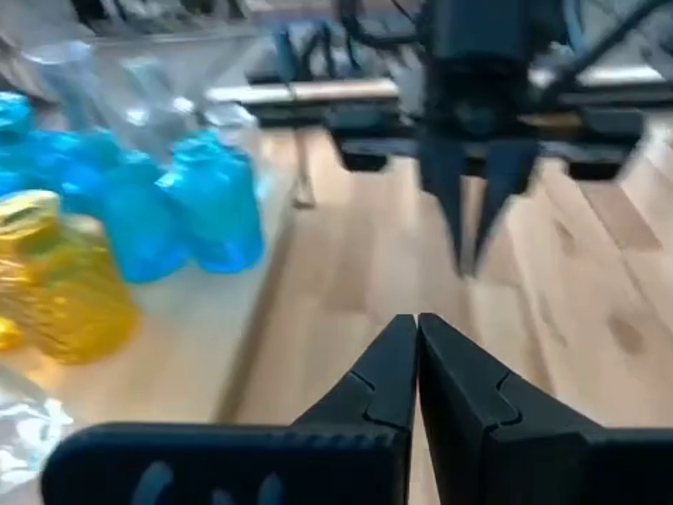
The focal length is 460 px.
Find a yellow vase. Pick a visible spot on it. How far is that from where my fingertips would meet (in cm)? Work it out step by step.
Where the fingertips would meet: at (420, 336), depth: about 11.0 cm
Yellow vase: at (46, 275), depth: about 25.7 cm
Ahead = object depth - fingertip depth = 25.7 - 11.0 = 14.7 cm
Right of the fingertips: about -20.0 cm
Down from the fingertips: about -0.8 cm
Distance = sqrt(ahead^2 + right^2 + down^2) = sqrt(14.7^2 + (-20.0)^2 + (-0.8)^2) = 24.8 cm
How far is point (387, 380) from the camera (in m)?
0.071
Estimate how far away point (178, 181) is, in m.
0.311
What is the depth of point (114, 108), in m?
0.404
